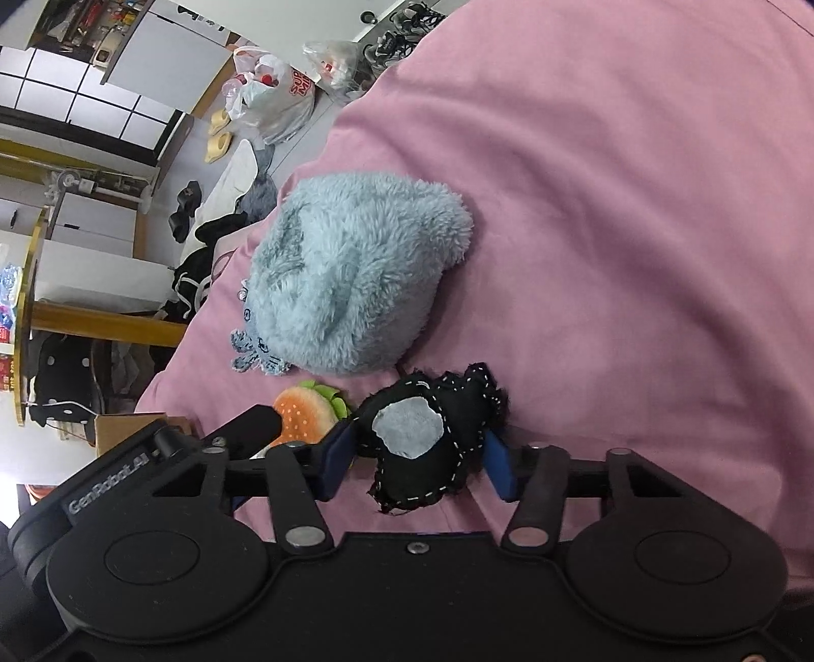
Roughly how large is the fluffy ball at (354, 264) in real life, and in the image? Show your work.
Physical size ≈ 8.2 cm
Edge pixels: (338, 374), (369, 172)
Size in pixels = √((369 - 338)² + (374 - 172)²) = 204 px
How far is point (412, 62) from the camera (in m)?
0.187
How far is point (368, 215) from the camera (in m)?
0.128
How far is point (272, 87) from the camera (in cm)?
87.3
